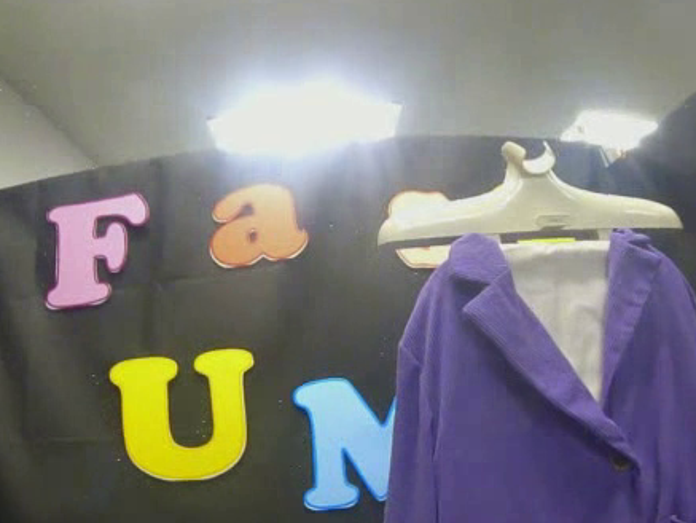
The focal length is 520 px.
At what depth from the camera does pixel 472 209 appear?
1.934ft

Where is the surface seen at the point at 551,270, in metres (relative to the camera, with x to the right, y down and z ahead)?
(0.219, 0.000, 0.537)

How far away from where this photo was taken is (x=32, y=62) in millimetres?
1966

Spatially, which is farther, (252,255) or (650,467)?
(252,255)

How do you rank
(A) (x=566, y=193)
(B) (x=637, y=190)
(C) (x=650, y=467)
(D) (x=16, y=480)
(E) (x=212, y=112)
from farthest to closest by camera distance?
(E) (x=212, y=112), (B) (x=637, y=190), (D) (x=16, y=480), (A) (x=566, y=193), (C) (x=650, y=467)

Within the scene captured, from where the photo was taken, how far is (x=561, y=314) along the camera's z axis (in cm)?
51.6

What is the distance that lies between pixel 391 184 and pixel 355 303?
36.8 centimetres

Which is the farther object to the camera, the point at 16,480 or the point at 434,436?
the point at 16,480

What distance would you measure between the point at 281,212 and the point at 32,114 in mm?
1812

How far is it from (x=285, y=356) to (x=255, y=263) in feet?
0.822

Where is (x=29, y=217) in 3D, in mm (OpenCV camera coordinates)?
(-791, -176, 1163)

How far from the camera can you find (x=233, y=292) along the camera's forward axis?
1.117m

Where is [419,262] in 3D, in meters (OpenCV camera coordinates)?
(0.162, -0.002, 1.186)

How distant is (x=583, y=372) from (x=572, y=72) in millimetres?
2695

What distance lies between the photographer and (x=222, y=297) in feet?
3.640

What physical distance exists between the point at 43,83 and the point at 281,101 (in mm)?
1231

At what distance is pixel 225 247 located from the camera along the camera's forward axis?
3.822ft

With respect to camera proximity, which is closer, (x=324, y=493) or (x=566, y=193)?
(x=566, y=193)

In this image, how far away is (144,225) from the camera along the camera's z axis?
46.25 inches

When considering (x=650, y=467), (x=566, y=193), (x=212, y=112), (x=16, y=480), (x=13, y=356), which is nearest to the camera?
(x=650, y=467)

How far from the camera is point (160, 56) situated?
2.218 metres

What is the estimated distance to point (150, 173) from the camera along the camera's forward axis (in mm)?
1247

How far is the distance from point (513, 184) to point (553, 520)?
42.2 cm
